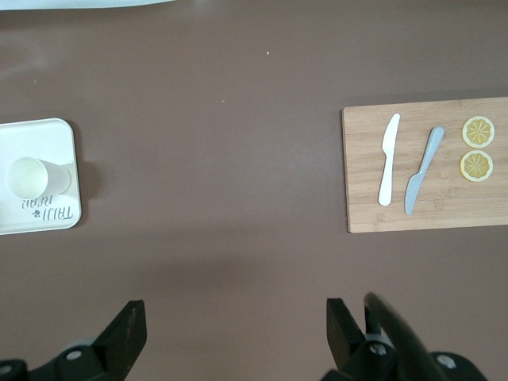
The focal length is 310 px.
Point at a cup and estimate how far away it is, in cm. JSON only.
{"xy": [32, 178], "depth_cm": 55.5}
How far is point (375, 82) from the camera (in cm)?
58.9
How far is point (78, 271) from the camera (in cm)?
61.6
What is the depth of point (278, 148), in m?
0.598
